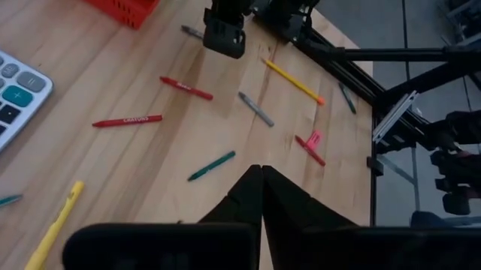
Q1. If I'm facing the camera, should I look to my left or right of the yellow pen at (40, 253) to find the red crayon at (170, 82)?
A1. left

Q2. A list of the two items meant to run from right to left was accidentally written left to right. Which item heads that mistaken list, the red crayon at (170, 82) or the grey crayon at (248, 100)?
A2. the red crayon

Q3. If y grows downward from the top of the photo, does the grey crayon at (248, 100) have a bigger y than the yellow pen at (40, 253)?
A3. no

Q4. If a strip of tape covers one side edge of the picture far enough to hide the yellow pen at (40, 253) but not the grey crayon at (248, 100), which edge is it on: right or left?
A4. left

Q5. Starting a slow downward pan at the top of the picture, which would a viewer see before the other: the dark green crayon at (229, 156) or the red crayon at (170, 82)?
A5. the red crayon

Q6. If the image were displayed upside down on a monitor, which of the red crayon at (170, 82) or the yellow pen at (40, 253) would a viewer see further down the screen?
A6. the red crayon

